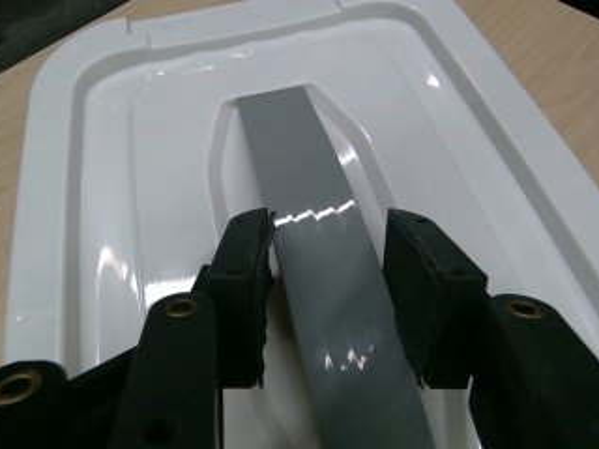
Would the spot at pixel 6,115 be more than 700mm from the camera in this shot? no
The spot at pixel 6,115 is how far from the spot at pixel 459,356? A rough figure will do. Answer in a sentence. In the real scene, the spot at pixel 459,356 and the spot at pixel 6,115 are separated by 376mm, point to point.
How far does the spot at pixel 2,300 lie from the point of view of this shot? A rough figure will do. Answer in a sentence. Along the camera's viewing axis, the spot at pixel 2,300 is 247mm out.
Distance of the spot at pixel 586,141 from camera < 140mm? no
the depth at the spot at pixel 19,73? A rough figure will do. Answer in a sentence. In camera coordinates, the spot at pixel 19,73 has a depth of 343mm.
